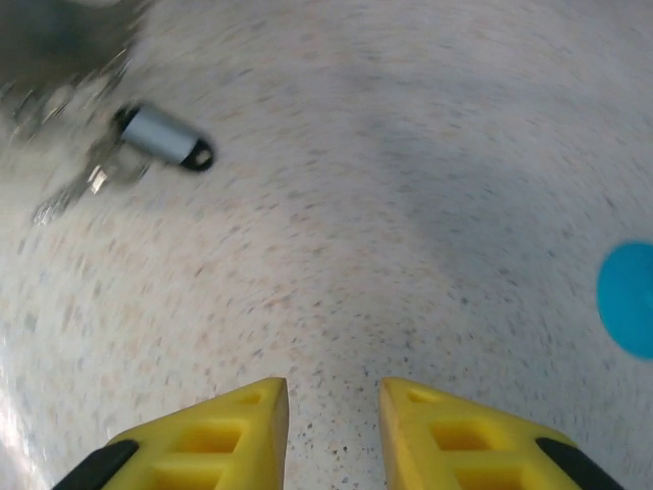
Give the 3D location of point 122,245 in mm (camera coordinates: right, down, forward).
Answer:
(-96, -2, 185)

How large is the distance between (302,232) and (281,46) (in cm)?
10.5

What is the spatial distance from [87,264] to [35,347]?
40mm

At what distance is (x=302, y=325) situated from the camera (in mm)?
199

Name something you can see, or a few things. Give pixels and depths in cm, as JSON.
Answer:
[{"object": "grey-tagged key", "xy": [163, 139], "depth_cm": 19.7}]

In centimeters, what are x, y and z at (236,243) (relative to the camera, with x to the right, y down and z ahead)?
(-4.5, -0.3, 19.8)

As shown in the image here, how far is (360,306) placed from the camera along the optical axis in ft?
0.682

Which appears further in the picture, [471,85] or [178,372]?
[471,85]

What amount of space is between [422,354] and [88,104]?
0.210m

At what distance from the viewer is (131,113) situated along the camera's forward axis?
0.195m

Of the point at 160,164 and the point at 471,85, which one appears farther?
the point at 471,85

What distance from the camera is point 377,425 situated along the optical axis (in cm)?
20.0

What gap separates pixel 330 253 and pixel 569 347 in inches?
6.09

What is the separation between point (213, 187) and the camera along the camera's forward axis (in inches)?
7.85

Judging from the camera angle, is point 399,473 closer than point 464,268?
Yes

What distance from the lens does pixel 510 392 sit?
220 mm

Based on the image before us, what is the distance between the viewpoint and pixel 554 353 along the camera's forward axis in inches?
9.09

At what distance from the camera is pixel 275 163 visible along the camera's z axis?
8.23 inches
